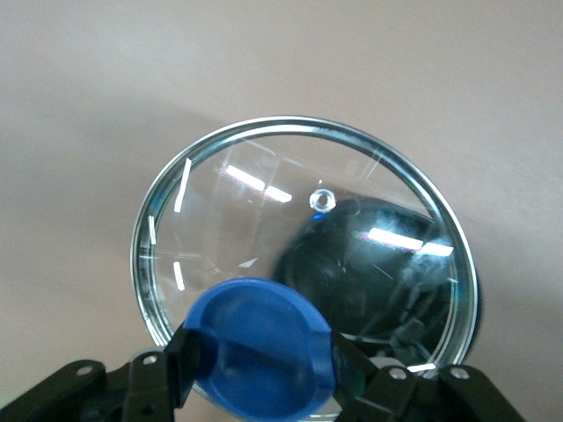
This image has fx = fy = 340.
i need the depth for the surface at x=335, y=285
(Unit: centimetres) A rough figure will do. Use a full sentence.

In this image, the depth of the surface at x=335, y=285 is roughly 22 cm.

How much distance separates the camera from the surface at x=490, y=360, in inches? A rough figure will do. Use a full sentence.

From the viewpoint of this photo, the surface at x=490, y=360 is 14 in away.

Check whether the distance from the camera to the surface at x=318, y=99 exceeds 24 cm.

Yes.

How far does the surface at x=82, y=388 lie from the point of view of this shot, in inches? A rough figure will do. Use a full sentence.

The distance between the lens and the surface at x=82, y=388 is 4 in.

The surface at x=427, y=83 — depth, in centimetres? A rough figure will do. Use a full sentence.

Along the camera's viewing axis, the surface at x=427, y=83 is 31 cm out.

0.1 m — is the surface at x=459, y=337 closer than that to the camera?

No.

